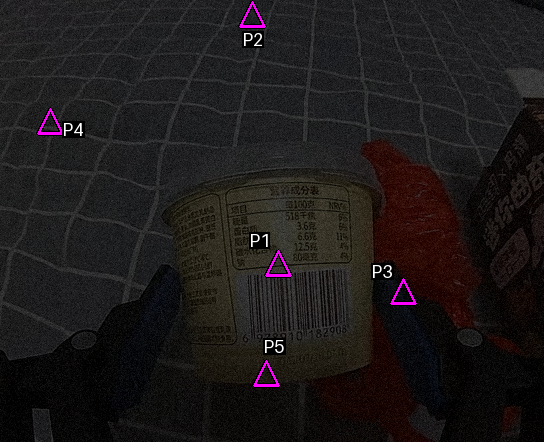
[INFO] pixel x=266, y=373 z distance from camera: 9.4 centimetres
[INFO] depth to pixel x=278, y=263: 9.7 centimetres
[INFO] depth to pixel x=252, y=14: 34.7 centimetres
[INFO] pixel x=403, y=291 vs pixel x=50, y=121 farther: Pixel x=50, y=121
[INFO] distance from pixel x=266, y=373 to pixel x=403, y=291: 4.6 centimetres
